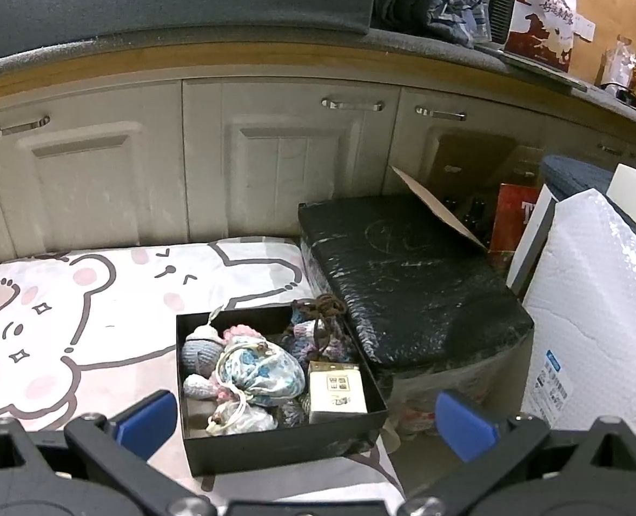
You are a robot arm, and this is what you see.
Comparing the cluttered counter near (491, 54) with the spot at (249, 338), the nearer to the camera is the spot at (249, 338).
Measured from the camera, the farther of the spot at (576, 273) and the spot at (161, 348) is the spot at (161, 348).
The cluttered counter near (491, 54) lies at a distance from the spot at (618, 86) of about 123 cm.
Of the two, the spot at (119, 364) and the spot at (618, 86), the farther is the spot at (618, 86).
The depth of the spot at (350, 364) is 42 cm.
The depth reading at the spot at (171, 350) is 48 cm.
